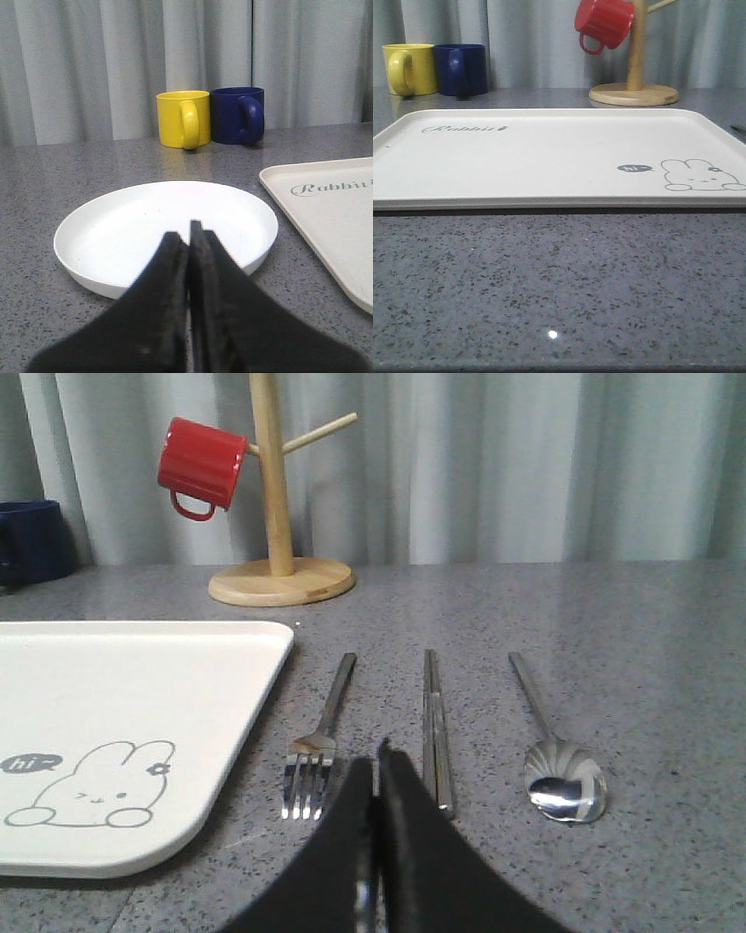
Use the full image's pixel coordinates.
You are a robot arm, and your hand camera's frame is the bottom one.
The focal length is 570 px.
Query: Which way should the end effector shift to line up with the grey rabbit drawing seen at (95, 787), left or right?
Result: left
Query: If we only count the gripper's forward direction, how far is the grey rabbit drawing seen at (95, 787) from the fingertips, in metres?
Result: 0.143
